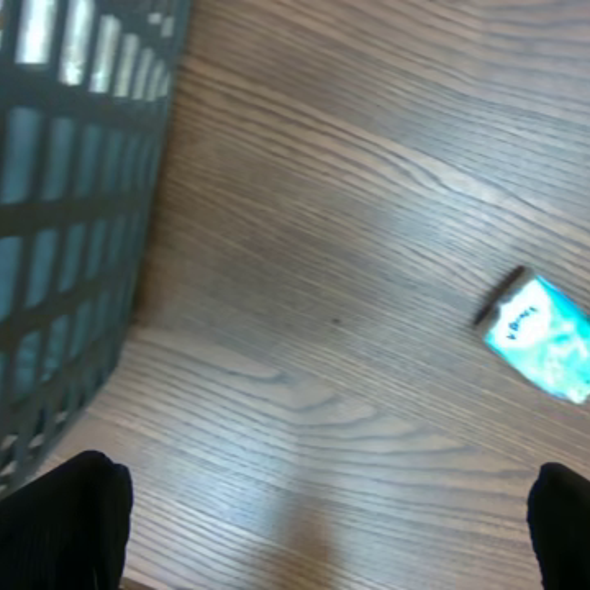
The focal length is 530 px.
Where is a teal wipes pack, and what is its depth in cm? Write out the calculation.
Pixel: (538, 328)
Edges: (524, 374), (576, 308)
Apparent size = √((576 − 524)² + (374 − 308)²) = 84 px
Actual size ≈ 4.9 cm
Depth = focal length × actual size ÷ apparent size = 530 × 4.9 ÷ 84 = 30.9 cm
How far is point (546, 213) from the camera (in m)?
0.327
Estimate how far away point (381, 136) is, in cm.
32.2
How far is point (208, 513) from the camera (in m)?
0.378
